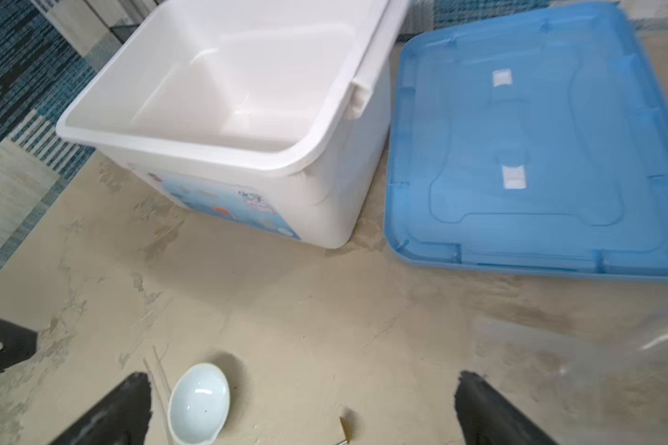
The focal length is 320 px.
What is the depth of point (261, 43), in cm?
40.6
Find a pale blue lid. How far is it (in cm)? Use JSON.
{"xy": [543, 176], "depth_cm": 30.6}
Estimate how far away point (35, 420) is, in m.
0.373
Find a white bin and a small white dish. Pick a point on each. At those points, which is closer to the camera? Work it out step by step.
White bin: pixel (239, 100), depth ≈ 51.1 cm
Small white dish: pixel (201, 393), depth ≈ 31.3 cm
Compare the depths: 31.3 < 51.1
Answer: small white dish
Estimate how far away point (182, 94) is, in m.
0.465
